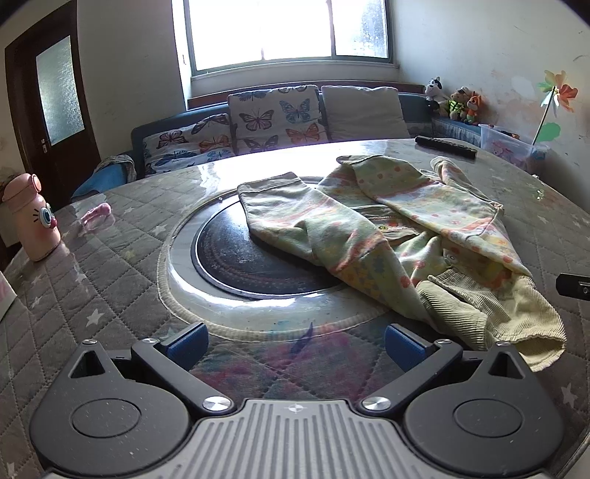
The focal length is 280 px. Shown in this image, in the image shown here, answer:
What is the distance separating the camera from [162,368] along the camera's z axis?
75mm

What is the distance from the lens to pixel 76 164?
1685mm

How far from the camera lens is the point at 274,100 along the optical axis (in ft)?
5.17

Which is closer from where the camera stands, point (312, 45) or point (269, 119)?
point (269, 119)

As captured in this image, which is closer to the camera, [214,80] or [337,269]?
[337,269]

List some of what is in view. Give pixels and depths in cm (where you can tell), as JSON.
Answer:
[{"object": "round worktop", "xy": [111, 228], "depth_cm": 37.6}, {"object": "dark round inset plate", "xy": [235, 254], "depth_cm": 29.8}, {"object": "pink bottle", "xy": [31, 217]}, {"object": "pale green printed garment", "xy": [398, 224], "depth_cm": 30.7}]

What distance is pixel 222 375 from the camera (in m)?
0.18

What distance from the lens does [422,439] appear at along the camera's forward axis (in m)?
0.04

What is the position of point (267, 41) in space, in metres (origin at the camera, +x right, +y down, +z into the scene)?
(-0.296, -2.125, 2.032)

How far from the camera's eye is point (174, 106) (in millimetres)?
1618

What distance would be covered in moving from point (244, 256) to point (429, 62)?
2652 mm

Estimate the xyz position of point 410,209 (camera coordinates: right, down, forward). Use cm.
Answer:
(13.9, -6.2, 31.6)

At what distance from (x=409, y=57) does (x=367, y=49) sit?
46.8 cm

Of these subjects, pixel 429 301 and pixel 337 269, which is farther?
pixel 337 269

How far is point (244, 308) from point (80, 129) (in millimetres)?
2477

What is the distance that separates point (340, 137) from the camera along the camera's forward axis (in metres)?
1.74

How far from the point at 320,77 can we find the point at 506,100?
170.4 cm

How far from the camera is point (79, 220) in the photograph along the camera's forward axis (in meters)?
0.43
